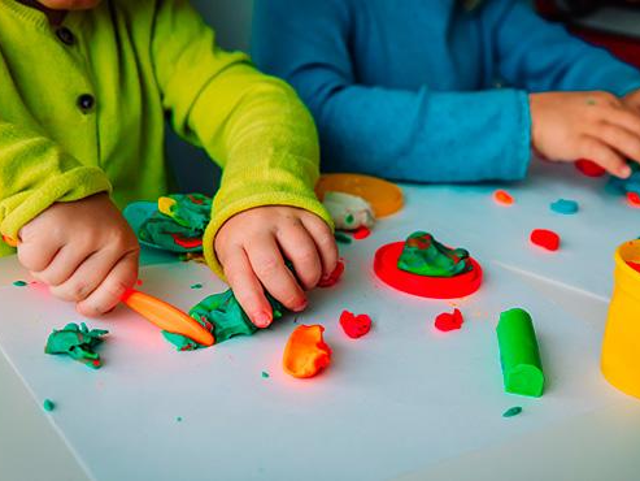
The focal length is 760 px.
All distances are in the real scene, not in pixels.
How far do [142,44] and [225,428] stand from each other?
1.53ft

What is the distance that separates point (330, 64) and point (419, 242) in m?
0.34

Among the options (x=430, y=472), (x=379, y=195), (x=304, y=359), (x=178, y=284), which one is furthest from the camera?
(x=379, y=195)

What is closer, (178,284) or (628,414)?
(628,414)

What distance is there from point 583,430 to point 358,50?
24.2 inches

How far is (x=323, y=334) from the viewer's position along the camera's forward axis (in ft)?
1.58

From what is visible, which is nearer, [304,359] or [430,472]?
[430,472]

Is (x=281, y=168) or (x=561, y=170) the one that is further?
(x=561, y=170)

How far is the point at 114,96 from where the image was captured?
2.36ft

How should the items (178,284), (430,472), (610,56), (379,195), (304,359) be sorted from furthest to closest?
(610,56)
(379,195)
(178,284)
(304,359)
(430,472)

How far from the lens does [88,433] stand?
39cm

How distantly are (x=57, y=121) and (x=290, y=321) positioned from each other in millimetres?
325

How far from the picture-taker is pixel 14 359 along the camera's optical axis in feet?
1.46

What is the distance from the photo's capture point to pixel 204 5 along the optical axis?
0.90 metres

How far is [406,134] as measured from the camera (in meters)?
0.76

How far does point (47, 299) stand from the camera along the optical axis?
1.66ft

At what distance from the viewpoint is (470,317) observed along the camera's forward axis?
0.51 meters

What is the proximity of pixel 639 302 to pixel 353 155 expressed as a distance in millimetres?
410

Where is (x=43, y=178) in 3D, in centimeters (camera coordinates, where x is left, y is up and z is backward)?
(17, 4, -48)

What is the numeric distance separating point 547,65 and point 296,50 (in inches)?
13.8

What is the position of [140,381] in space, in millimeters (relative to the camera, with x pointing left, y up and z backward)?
(100, -79, -430)

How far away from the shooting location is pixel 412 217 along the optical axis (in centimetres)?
68

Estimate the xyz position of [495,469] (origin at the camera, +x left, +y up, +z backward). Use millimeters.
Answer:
(-87, -114, -375)
